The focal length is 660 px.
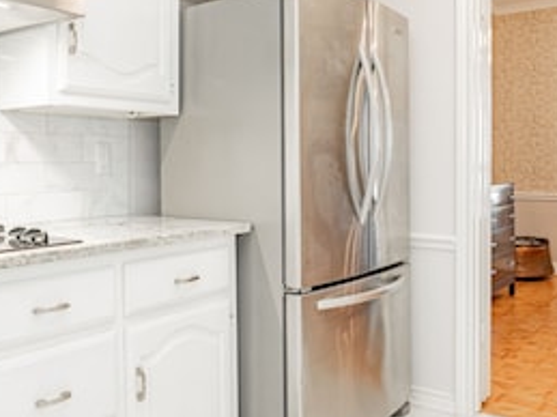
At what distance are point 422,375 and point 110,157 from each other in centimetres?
176

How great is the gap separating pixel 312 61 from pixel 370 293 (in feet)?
3.13

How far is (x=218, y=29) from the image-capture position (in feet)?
7.98

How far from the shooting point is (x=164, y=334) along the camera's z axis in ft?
6.86

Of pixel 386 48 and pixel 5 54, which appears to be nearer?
pixel 5 54

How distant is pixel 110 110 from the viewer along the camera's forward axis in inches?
90.6

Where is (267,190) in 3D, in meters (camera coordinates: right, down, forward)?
(-0.04, -0.07, 2.34)

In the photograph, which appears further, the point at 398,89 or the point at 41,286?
the point at 398,89

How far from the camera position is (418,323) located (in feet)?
10.4

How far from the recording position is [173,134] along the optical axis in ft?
8.59

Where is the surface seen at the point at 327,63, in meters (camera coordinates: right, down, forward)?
(0.17, -0.53, 2.38)

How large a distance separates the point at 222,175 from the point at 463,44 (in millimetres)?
1291

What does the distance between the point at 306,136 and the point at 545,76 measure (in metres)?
4.87

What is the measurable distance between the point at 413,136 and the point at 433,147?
0.36 ft

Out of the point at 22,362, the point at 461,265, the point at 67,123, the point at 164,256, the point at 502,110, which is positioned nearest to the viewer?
the point at 22,362

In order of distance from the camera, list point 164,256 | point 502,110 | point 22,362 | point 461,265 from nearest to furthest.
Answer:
point 22,362 < point 164,256 < point 461,265 < point 502,110

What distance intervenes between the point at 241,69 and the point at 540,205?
493cm

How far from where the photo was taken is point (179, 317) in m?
2.14

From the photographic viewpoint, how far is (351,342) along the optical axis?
259 centimetres

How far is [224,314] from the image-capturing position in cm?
234

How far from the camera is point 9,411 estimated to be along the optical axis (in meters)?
1.65

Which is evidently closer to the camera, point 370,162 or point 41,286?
point 41,286

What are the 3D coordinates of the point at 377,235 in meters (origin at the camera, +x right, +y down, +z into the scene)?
(0.39, 0.10, 2.70)
